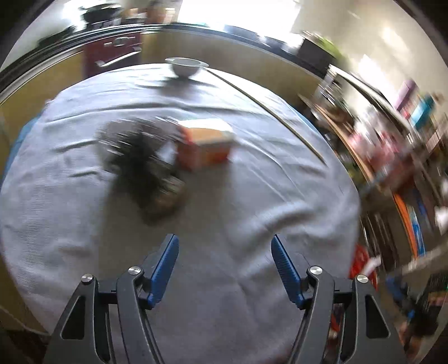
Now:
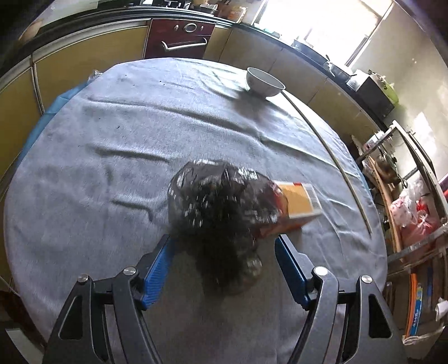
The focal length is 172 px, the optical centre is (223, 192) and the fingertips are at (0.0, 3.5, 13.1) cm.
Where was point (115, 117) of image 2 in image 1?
[67, 126]
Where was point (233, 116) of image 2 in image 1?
[158, 98]
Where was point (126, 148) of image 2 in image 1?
[78, 142]
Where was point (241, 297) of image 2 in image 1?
[177, 218]
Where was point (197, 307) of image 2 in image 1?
[140, 235]
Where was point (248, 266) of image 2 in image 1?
[165, 181]
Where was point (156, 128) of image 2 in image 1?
[98, 123]
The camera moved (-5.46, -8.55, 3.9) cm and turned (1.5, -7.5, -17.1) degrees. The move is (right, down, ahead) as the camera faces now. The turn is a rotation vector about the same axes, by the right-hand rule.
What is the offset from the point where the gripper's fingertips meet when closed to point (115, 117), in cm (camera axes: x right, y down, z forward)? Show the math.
In image 1: (67, 126)
Lens distortion: too large to triangulate
Depth by eye ~ 21.4 cm
Right of the camera ~ -17.2 cm
Down from the camera ~ -11.9 cm
Offset = (right, down, depth) - fingertips = (-17.2, -11.9, 21.4) - (0.0, 3.5, 13.1) = (-17.2, -15.4, 8.3) cm
Between the fingers? no
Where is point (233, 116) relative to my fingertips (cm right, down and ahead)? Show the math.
In image 1: (158, 98)
Lens distortion: too large to triangulate
Depth by eye ~ 31.0 cm
Right of the camera ~ 1.9 cm
Down from the camera ~ -14.7 cm
Offset = (right, down, depth) - fingertips = (1.9, -14.7, 31.0) - (0.0, 3.5, 13.1) = (1.9, -18.2, 17.9) cm
Between the fingers? no
